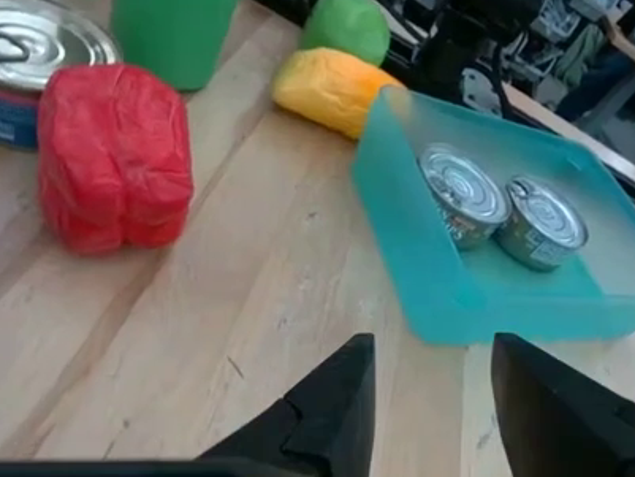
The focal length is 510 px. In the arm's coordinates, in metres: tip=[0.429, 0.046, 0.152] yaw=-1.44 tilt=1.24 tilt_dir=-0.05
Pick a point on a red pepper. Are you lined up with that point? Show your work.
Red pepper: at (116, 159)
Going straight down, the gripper lands: below the picture
Error right in the picture ≈ -0.101 m
Error up in the picture ≈ 0.126 m
Picture right, in the arm's axes = (cos(yaw), sin(yaw)) = (cos(-1.44), sin(-1.44)) = (0.130, -0.991)
Picture up, in the arm's axes = (-sin(yaw), cos(yaw)) = (0.991, 0.130)
Move = error right * picture right + error up * picture up = -0.101 * (0.130, -0.991) + 0.126 * (0.991, 0.130) = (0.112, 0.116) m
Goal = tip + move = (0.429, 0.046) + (0.112, 0.116) = (0.541, 0.162) m
Length of the move = sqrt(0.112^2 + 0.116^2) = 0.161 m
Lined up (within 0.02 m)? 0.161 >= 0.02, so no
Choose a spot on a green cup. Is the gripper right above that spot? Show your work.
Green cup: at (178, 26)
Going straight down, the gripper lands: below the picture
Error right in the picture ≈ -0.119 m
Error up in the picture ≈ 0.272 m
Picture right, in the arm's axes = (cos(yaw), sin(yaw)) = (cos(-1.44), sin(-1.44)) = (0.130, -0.991)
Picture up, in the arm's axes = (-sin(yaw), cos(yaw)) = (0.991, 0.130)
Move = error right * picture right + error up * picture up = -0.119 * (0.130, -0.991) + 0.272 * (0.991, 0.130) = (0.254, 0.153) m
Goal = tip + move = (0.429, 0.046) + (0.254, 0.153) = (0.683, 0.199) m
Length of the move = sqrt(0.254^2 + 0.153^2) = 0.297 m
Lined up (within 0.02 m)? 0.297 >= 0.02, so no
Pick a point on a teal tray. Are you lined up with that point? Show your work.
Teal tray: at (426, 289)
Going straight down, the gripper lands: below the picture
Error right in the picture ≈ 0.073 m
Error up in the picture ≈ 0.153 m
Picture right, in the arm's axes = (cos(yaw), sin(yaw)) = (cos(-1.44), sin(-1.44)) = (0.130, -0.991)
Picture up, in the arm's axes = (-sin(yaw), cos(yaw)) = (0.991, 0.130)
Move = error right * picture right + error up * picture up = 0.073 * (0.130, -0.991) + 0.153 * (0.991, 0.130) = (0.161, -0.052) m
Goal = tip + move = (0.429, 0.046) + (0.161, -0.052) = (0.590, -0.006) m
Length of the move = sqrt(0.161^2 + (-0.052)^2) = 0.169 m
Lined up (within 0.02 m)? 0.169 >= 0.02, so no
